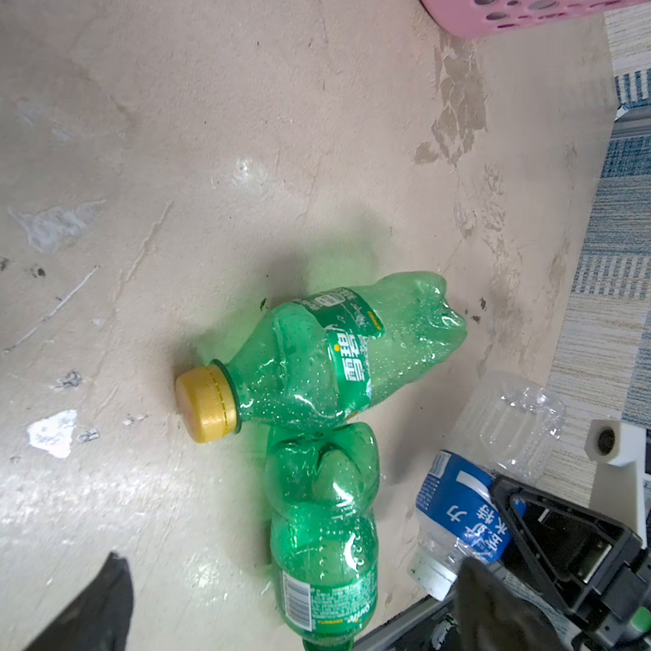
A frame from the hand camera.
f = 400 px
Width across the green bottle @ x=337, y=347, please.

Maybe 0.057 m.

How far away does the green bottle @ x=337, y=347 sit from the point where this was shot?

Around 0.179 m.

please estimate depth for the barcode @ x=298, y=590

It's roughly 0.209 m from the lens.

